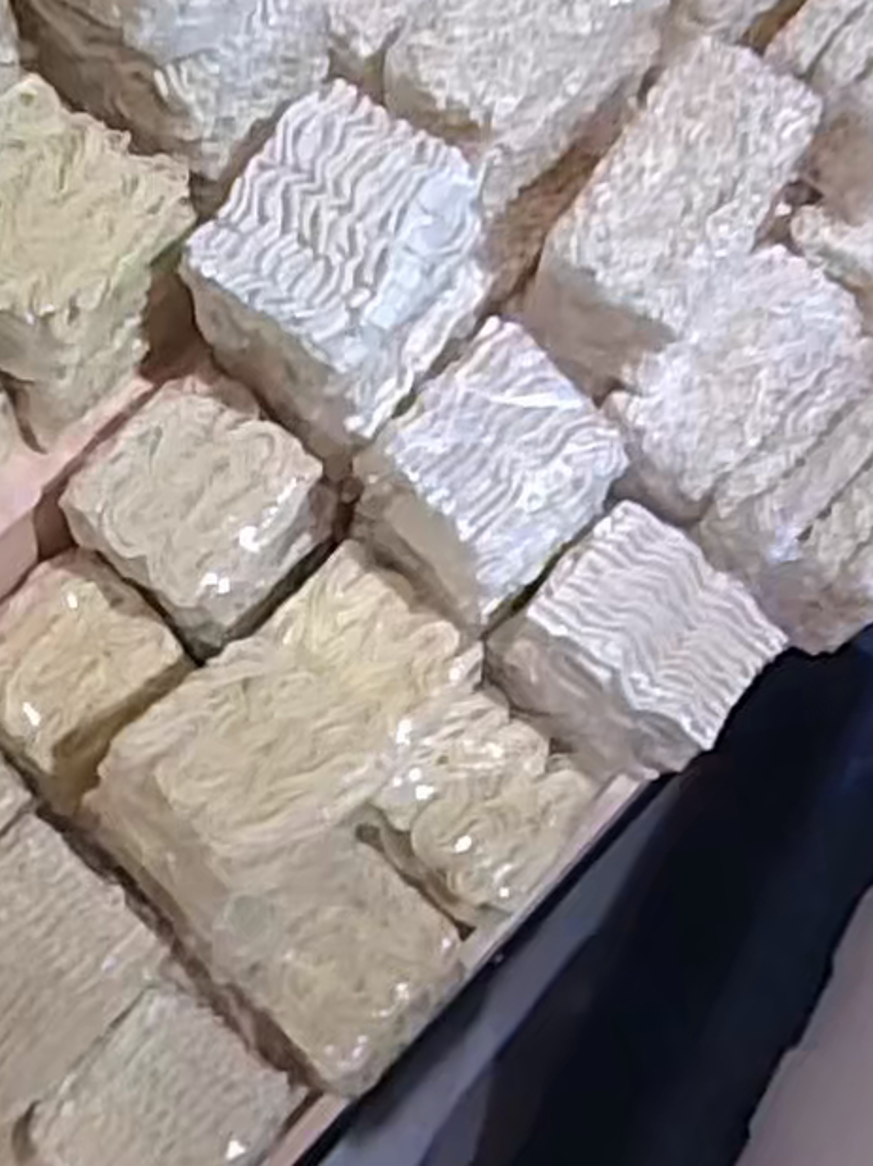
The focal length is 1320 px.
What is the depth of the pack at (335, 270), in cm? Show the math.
Opposite edges: (443, 141), (239, 381)
Actual span ≈ 16.9 cm
Span in the image = √((443 − 239)² + (381 − 141)²) = 315 px
Distance = focal length × actual span / span in the image = 1320 × 16.9 / 315 = 70.8 cm
